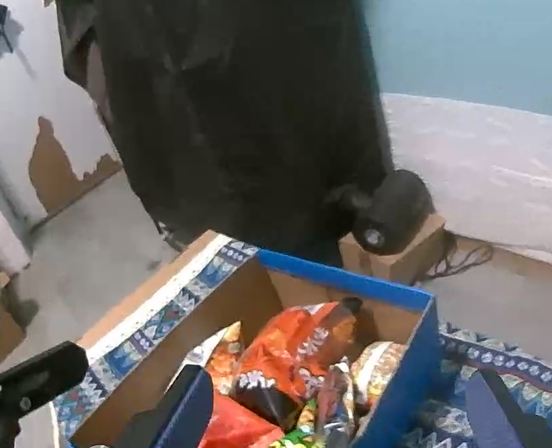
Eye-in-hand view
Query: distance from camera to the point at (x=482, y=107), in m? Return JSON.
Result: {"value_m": 0.801}
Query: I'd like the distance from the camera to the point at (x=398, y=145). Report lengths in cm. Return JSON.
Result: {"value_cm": 104.7}
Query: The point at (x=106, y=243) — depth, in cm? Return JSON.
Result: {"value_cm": 178.9}
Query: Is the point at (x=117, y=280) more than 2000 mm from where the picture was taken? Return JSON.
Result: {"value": false}
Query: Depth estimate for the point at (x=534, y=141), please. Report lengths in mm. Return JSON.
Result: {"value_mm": 739}
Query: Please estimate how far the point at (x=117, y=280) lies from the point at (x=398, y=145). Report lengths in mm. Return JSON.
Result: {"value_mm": 1111}
